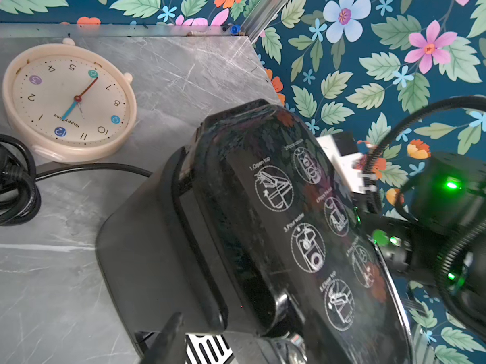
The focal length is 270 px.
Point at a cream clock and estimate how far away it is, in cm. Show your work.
Position in the image: (69, 102)
Opposite edges: (55, 43), (86, 161)
Size in pixels = sqrt((86 - 55)**2 + (161 - 43)**2) = 122 px
Physical size ~ 12.9 cm
Depth = focal length * physical size / size in pixels = 270 * 12.9 / 122 = 28.5 cm
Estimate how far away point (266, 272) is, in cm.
13.0
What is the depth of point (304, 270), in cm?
13.4
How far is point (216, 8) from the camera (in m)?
0.515
